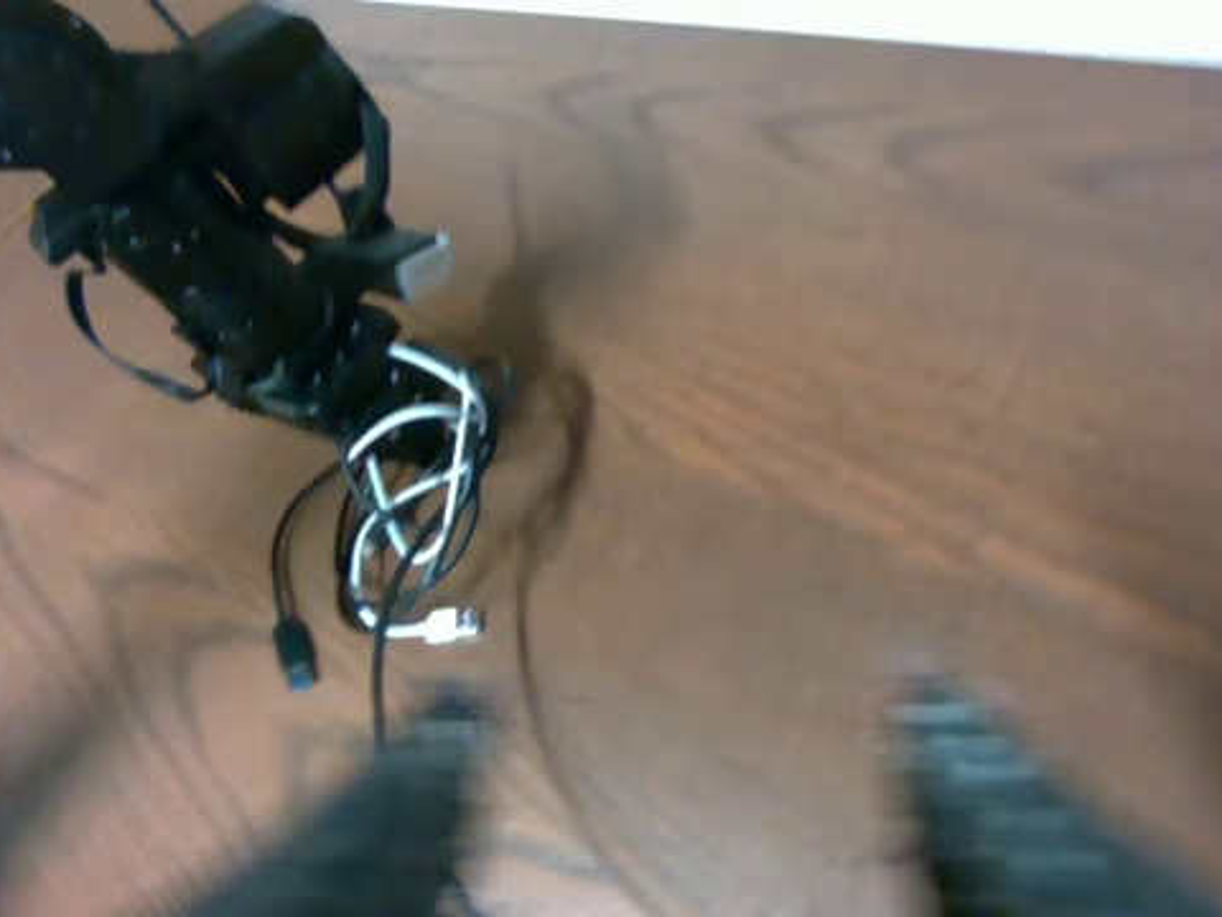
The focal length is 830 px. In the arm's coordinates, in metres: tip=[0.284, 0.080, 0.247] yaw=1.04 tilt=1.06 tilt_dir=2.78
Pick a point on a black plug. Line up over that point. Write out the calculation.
Black plug: at (291, 635)
Spot straight below the gripper: below the picture
Error right in the picture ~ -0.290 m
Error up in the picture ~ 0.145 m
Picture right, in the arm's axes = (cos(yaw), sin(yaw)) = (cos(1.04), sin(1.04)) = (0.506, 0.862)
Picture up, in the arm's axes = (-sin(yaw), cos(yaw)) = (-0.862, 0.506)
Move = error right * picture right + error up * picture up = -0.290 * (0.506, 0.862) + 0.145 * (-0.862, 0.506) = (-0.272, -0.177) m
New position = tip + move = (0.284, 0.080) + (-0.272, -0.177) = (0.012, -0.097) m
Distance to move = sqrt((-0.272)**2 + (-0.177)**2) = 0.325 m
Lined up before the move (within 0.02 m)? 0.325 >= 0.02, so no
